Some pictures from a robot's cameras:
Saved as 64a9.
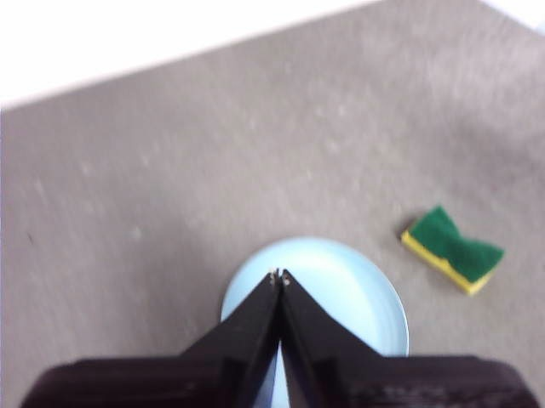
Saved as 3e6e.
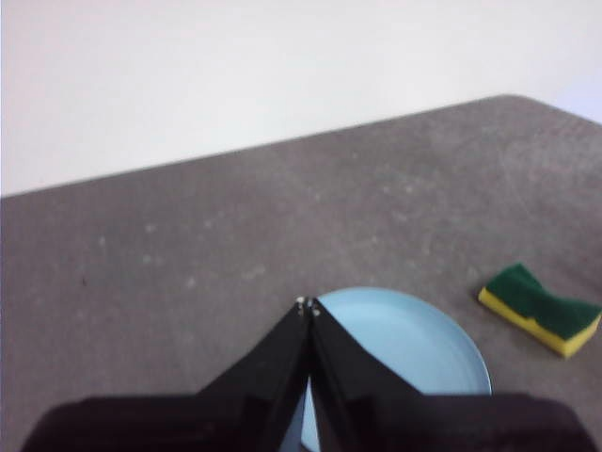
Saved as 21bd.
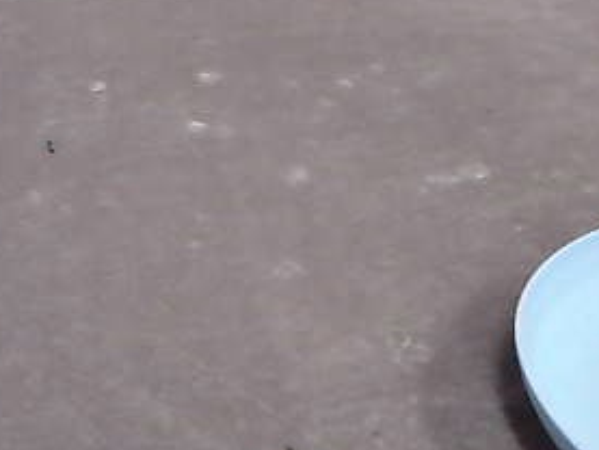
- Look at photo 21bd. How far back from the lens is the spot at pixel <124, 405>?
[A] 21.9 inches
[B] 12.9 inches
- [B] 12.9 inches
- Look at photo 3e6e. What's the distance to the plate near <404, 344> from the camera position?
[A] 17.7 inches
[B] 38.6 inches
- [A] 17.7 inches
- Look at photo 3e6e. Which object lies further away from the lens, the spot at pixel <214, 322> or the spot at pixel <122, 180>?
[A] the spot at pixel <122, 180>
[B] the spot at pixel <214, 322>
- [A] the spot at pixel <122, 180>
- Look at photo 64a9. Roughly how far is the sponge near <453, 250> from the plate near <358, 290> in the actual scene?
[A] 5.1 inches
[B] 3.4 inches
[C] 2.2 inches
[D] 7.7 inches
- [A] 5.1 inches
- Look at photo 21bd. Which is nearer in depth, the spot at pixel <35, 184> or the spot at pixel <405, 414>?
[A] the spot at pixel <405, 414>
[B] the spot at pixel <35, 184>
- [A] the spot at pixel <405, 414>
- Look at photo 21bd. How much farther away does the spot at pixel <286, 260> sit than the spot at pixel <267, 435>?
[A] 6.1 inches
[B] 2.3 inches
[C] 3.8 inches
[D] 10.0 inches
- [C] 3.8 inches
